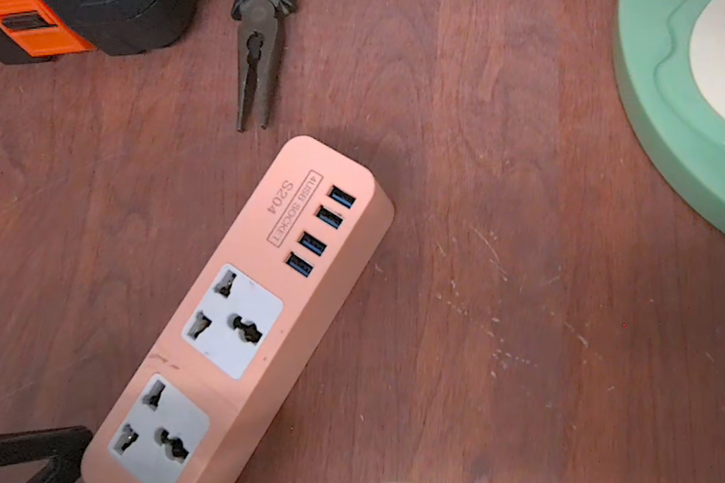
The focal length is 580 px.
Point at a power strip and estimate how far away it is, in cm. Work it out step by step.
Location: (187, 420)
Edges: (180, 308), (295, 380)
Apparent size = √((295 − 180)² + (380 − 308)²) = 136 px
Actual size ≈ 5.6 cm
Distance = focal length × actual size / apparent size = 580 × 5.6 / 136 = 23.9 cm
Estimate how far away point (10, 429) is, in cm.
28.3
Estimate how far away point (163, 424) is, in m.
0.231
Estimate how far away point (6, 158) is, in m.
0.340
